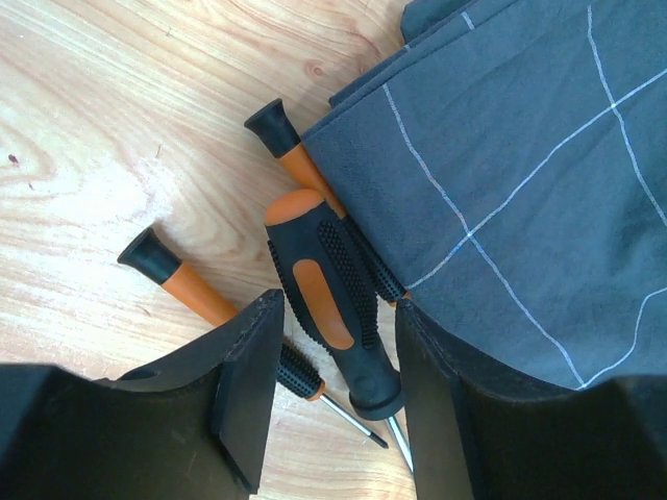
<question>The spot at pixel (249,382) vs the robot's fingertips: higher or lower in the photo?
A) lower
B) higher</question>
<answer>A</answer>
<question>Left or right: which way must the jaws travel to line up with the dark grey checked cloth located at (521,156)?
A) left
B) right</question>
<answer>B</answer>
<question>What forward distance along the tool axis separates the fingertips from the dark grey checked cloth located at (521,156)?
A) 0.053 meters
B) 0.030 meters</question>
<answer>A</answer>
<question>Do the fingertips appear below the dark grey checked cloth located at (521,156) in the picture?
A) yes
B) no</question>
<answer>A</answer>
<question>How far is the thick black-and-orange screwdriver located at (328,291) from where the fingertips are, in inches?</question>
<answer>0.5 inches</answer>
